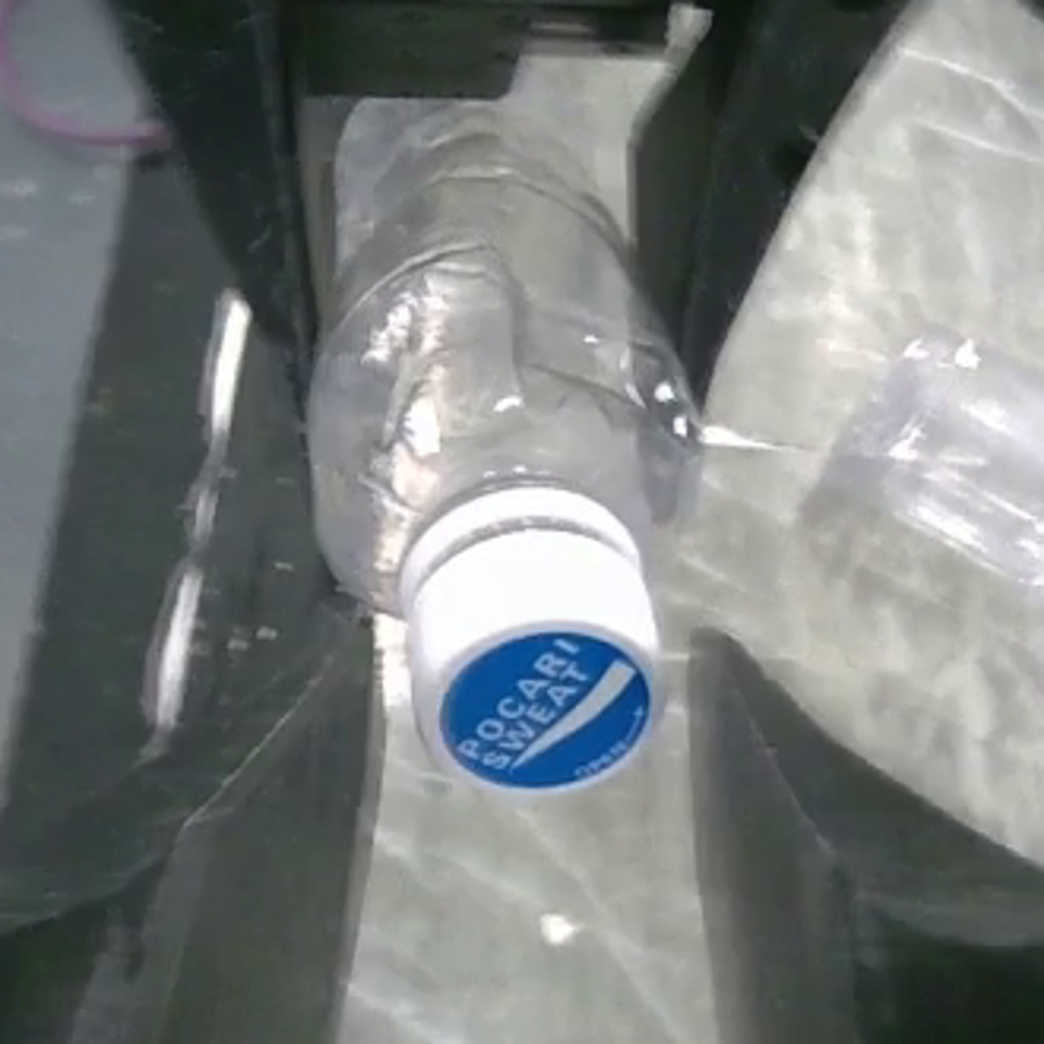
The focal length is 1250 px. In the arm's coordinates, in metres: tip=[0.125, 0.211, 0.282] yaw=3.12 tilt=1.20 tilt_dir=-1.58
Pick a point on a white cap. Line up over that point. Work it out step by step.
White cap: at (526, 596)
Spot straight below the gripper: (529, 664)
Gap right in the image ≈ 0.000 m
Gap up in the image ≈ 0.005 m
Image right, in the arm's axes = (cos(yaw), sin(yaw)) = (cos(3.12), sin(3.12)) = (-1.000, 0.022)
Image up, in the arm's axes = (-sin(yaw), cos(yaw)) = (-0.022, -1.000)
Move = gap right · image right + gap up · image up = 0.000 · (-1.000, 0.022) + 0.005 · (-0.022, -1.000) = (0.000, -0.005) m
Goal = tip + move = (0.125, 0.211) + (0.000, -0.005) = (0.125, 0.206) m
Distance to move = √(0.000² + (-0.005)²) = 0.005 m
Lined up to begin with (within 0.02 m)? 0.005 < 0.02, so yes
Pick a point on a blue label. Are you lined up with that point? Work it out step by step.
Blue label: at (545, 707)
Spot straight below the gripper: (529, 664)
Gap right in the image ≈ 0.002 m
Gap up in the image ≈ -0.006 m
Image right, in the arm's axes = (cos(yaw), sin(yaw)) = (cos(3.12), sin(3.12)) = (-1.000, 0.022)
Image up, in the arm's axes = (-sin(yaw), cos(yaw)) = (-0.022, -1.000)
Move = gap right · image right + gap up · image up = 0.002 · (-1.000, 0.022) + (-0.006) · (-0.022, -1.000) = (-0.002, 0.006) m
Goal = tip + move = (0.125, 0.211) + (-0.002, 0.006) = (0.123, 0.217) m
Distance to move = √((-0.002)² + 0.006²) = 0.006 m
Lined up (within 0.02 m)? 0.006 < 0.02, so yes
